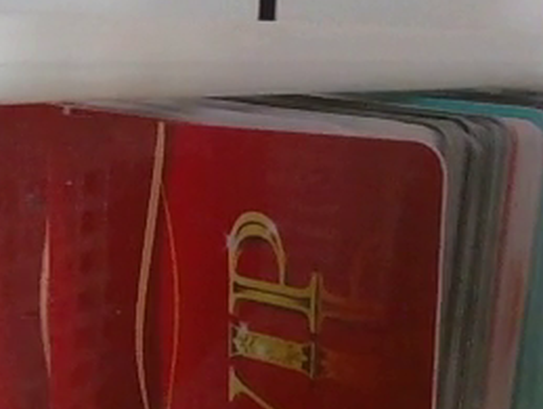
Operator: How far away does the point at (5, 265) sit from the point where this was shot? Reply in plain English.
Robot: The estimated depth of the point at (5, 265) from the camera is 119 mm.
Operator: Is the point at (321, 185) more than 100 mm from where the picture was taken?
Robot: Nope.
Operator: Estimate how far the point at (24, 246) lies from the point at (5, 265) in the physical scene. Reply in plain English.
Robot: The Euclidean distance from the point at (5, 265) to the point at (24, 246) measures 5 mm.
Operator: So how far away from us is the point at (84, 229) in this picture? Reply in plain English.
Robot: In camera coordinates, the point at (84, 229) has a depth of 111 mm.
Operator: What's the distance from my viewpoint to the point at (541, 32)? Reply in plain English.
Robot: In this image, the depth of the point at (541, 32) is roughly 198 mm.
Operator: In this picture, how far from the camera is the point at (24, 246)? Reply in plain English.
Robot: The distance between the camera and the point at (24, 246) comes out to 117 mm.
